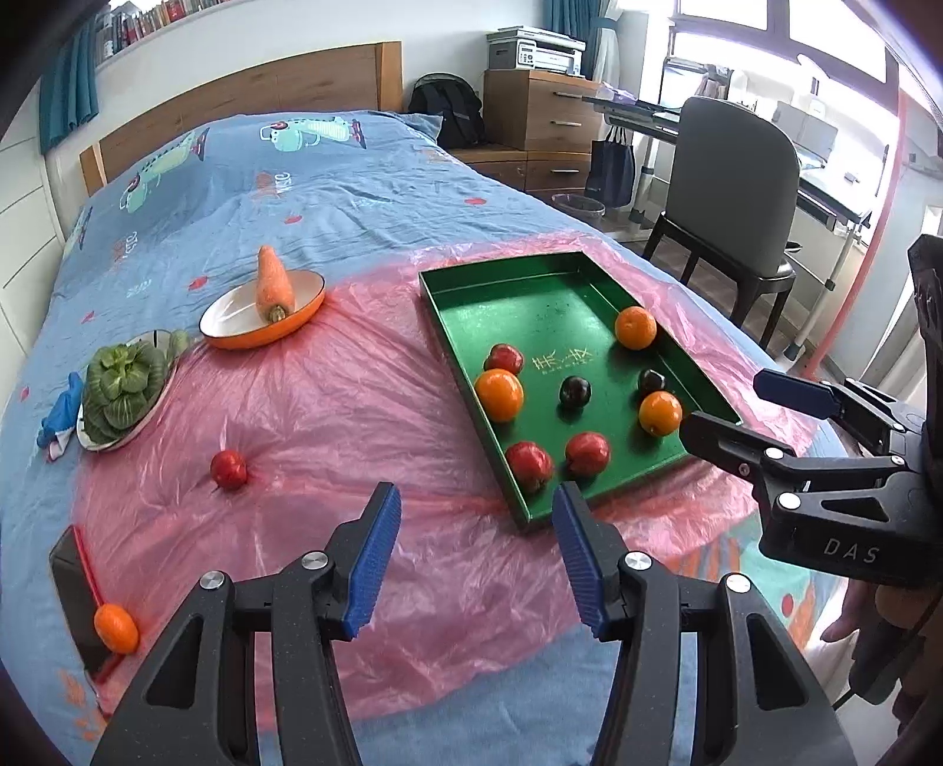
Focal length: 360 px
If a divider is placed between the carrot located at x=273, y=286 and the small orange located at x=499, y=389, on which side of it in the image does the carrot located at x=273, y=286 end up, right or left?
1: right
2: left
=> 2
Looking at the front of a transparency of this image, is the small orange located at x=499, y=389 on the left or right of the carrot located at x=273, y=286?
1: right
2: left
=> 1
